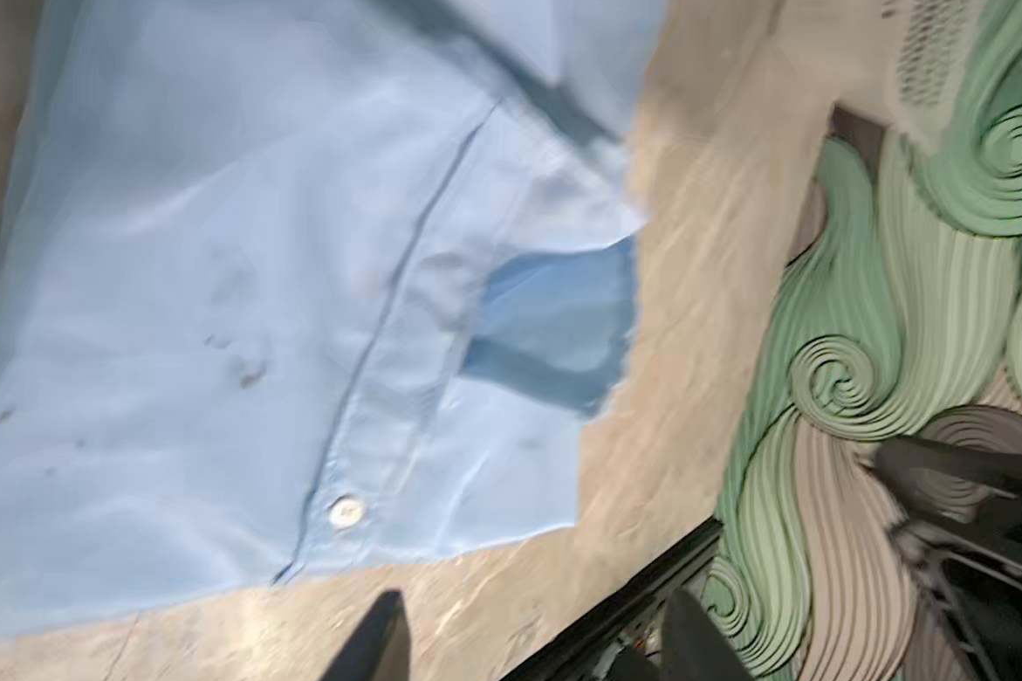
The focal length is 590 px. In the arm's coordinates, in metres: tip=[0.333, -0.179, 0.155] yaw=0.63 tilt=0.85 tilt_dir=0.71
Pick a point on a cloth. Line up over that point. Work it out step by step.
Cloth: pixel (298, 348)
Going straight down, the gripper lands at: (220, 359)
Gap right in the image ≈ 0.021 m
Gap up in the image ≈ -0.005 m
Image right, in the arm's axes = (cos(yaw), sin(yaw)) = (cos(0.63), sin(0.63)) = (0.808, 0.589)
Image up, in the arm's axes = (-sin(yaw), cos(yaw)) = (-0.589, 0.808)
Move = gap right * image right + gap up * image up = 0.021 * (0.808, 0.589) + (-0.005) * (-0.589, 0.808) = (0.020, 0.008) m
Target = tip + move = (0.333, -0.179) + (0.020, 0.008) = (0.353, -0.171) m
Length of the move = sqrt(0.020^2 + 0.008^2) = 0.022 m
Lined up before moving (within 0.02 m)? 0.022 >= 0.02, so no
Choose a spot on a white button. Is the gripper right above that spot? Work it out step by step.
White button: pixel (346, 512)
Going straight down, the gripper lands at: (220, 359)
Gap right in the image ≈ 0.030 m
Gap up in the image ≈ -0.073 m
Image right, in the arm's axes = (cos(yaw), sin(yaw)) = (cos(0.63), sin(0.63)) = (0.808, 0.589)
Image up, in the arm's axes = (-sin(yaw), cos(yaw)) = (-0.589, 0.808)
Move = gap right * image right + gap up * image up = 0.030 * (0.808, 0.589) + (-0.073) * (-0.589, 0.808) = (0.067, -0.041) m
Target = tip + move = (0.333, -0.179) + (0.067, -0.041) = (0.400, -0.220) m
Length of the move = sqrt(0.067^2 + (-0.041)^2) = 0.079 m
Lined up (within 0.02 m)? 0.079 >= 0.02, so no
